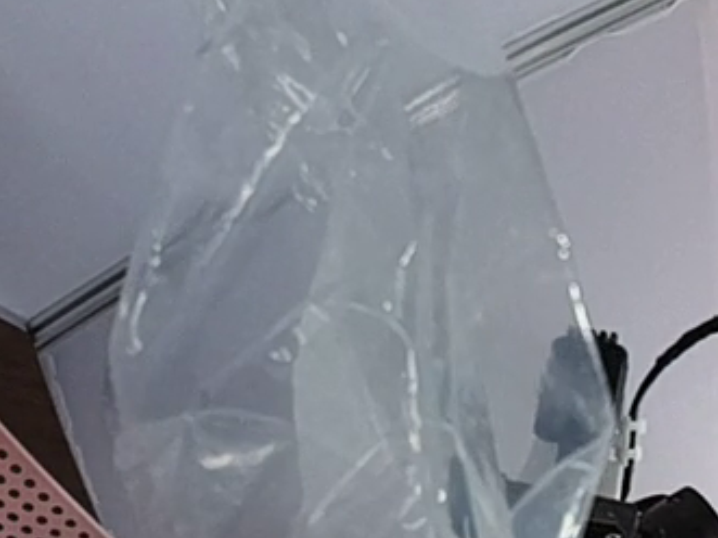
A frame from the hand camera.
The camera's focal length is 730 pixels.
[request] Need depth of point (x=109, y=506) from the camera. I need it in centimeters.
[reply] 70.3
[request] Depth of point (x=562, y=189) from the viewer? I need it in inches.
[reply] 30.7
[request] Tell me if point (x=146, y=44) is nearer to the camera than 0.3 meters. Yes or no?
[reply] no
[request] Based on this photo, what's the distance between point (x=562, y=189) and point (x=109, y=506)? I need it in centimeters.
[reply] 59.4
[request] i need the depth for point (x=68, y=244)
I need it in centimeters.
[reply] 72.3
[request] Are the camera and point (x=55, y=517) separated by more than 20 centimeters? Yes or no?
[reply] yes
